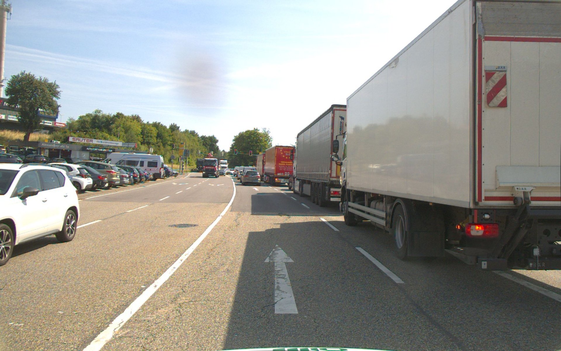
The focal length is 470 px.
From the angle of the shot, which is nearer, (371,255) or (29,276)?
(29,276)

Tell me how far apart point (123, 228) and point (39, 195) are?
3880 mm

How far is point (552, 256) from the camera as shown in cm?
610

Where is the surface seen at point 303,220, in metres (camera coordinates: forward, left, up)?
(15.28, -0.60, -1.47)

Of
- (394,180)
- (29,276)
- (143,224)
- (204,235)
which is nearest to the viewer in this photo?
(29,276)

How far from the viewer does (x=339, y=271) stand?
745cm

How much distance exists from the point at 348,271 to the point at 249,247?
2.71m

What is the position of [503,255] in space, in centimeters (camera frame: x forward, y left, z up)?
(592, -274, -99)

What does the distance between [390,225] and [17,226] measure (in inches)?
274

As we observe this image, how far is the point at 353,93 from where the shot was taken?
41.6 feet

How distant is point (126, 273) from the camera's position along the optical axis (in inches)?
277

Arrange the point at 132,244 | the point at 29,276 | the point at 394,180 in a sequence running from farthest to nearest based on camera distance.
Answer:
the point at 132,244, the point at 394,180, the point at 29,276

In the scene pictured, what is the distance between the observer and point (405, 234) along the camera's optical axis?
354 inches

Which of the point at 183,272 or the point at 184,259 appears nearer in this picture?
the point at 183,272

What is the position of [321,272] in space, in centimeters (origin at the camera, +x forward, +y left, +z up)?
(734, -57, -148)

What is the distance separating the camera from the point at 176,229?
40.1 ft

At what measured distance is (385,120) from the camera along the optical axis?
31.7ft

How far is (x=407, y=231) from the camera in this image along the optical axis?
8.50m

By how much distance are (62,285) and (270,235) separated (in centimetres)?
586

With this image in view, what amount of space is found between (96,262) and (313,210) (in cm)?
1186

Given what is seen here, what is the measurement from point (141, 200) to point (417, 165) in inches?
715

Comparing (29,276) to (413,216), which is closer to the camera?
(29,276)

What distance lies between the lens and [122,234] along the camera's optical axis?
441 inches
